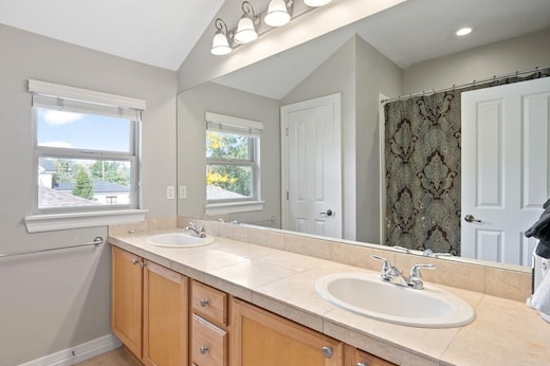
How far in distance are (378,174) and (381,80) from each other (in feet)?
1.43

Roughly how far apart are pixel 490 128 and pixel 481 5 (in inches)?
18.6

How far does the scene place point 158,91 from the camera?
2.51m

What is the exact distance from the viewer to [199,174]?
249 cm

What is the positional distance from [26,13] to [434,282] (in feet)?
8.75

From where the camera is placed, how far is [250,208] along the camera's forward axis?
216 cm

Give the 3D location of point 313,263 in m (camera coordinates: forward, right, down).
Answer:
(1.55, 0.19, 0.41)

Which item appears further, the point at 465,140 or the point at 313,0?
the point at 313,0

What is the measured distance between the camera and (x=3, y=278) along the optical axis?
5.86ft

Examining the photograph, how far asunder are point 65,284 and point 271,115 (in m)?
1.84

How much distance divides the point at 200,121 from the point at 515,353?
227cm

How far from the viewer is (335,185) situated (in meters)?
1.65

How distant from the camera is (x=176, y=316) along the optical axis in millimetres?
1569

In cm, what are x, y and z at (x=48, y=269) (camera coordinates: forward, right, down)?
(197, -154, 59)

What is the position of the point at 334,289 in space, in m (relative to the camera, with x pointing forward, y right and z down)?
(1.25, 0.24, 0.43)

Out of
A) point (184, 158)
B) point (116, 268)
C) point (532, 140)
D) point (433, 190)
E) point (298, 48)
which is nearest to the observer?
point (532, 140)

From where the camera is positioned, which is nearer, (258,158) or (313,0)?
(313,0)

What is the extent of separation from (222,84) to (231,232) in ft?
3.66

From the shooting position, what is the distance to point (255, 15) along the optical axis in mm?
2014

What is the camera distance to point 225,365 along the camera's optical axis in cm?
129

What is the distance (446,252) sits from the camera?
130cm

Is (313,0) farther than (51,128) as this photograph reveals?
No

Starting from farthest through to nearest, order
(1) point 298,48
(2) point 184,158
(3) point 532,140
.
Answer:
(2) point 184,158
(1) point 298,48
(3) point 532,140
